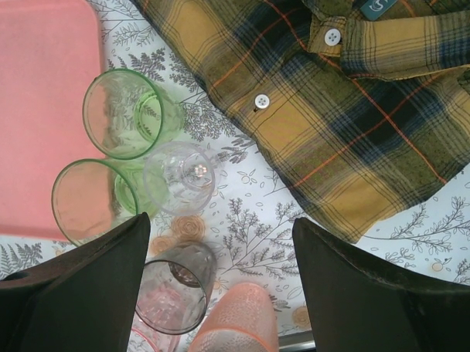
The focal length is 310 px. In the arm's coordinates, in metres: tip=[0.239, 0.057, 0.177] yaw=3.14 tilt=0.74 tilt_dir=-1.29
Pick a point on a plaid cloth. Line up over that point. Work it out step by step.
Plaid cloth: at (362, 130)
Spot straight below the gripper: (263, 176)
Error right in the picture ≈ 0.085 m
Error up in the picture ≈ 0.046 m
Picture right, in the arm's axes = (cos(yaw), sin(yaw)) = (cos(3.14), sin(3.14)) = (-1.000, 0.002)
Picture up, in the arm's axes = (-sin(yaw), cos(yaw)) = (-0.002, -1.000)
Move = error right × picture right + error up × picture up = 0.085 × (-1.000, 0.002) + 0.046 × (-0.002, -1.000) = (-0.085, -0.046) m
Target = tip + move = (0.239, 0.057) + (-0.085, -0.046) = (0.154, 0.011) m
Distance to move = √((-0.085)² + (-0.046)²) = 0.097 m
Already lined up (within 0.02 m)? 0.097 ≥ 0.02, so no
